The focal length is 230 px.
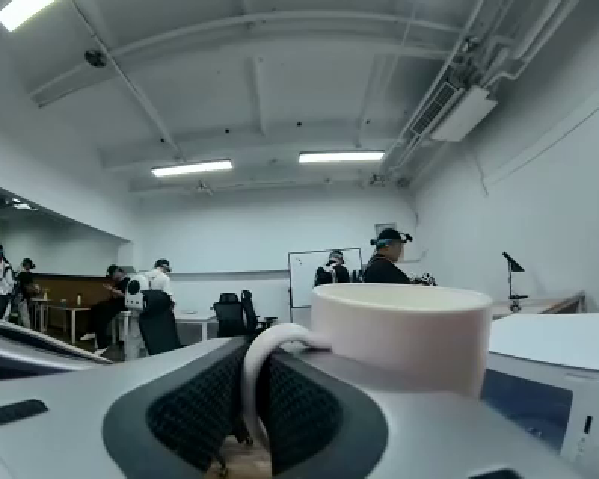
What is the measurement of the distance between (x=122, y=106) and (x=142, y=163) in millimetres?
1068

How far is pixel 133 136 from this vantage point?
2745 millimetres

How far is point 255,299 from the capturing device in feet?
13.221

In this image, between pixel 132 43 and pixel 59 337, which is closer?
pixel 132 43

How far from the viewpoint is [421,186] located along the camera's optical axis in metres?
4.219

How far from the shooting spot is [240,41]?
1.740m

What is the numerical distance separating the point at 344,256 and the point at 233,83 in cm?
302.6

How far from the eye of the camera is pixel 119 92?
6.465 ft

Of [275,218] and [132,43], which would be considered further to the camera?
[275,218]

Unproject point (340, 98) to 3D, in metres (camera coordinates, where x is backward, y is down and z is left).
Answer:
(-2.811, -1.869, -0.603)

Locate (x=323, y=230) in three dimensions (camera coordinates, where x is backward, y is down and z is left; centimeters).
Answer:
(-436.2, -17.1, -45.9)

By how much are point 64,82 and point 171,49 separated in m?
1.511

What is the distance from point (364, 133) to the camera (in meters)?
3.422

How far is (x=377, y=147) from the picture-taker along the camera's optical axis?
368.4 centimetres

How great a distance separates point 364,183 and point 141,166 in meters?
4.107

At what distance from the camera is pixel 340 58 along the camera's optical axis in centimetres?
218.2

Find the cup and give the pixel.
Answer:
[402,336]
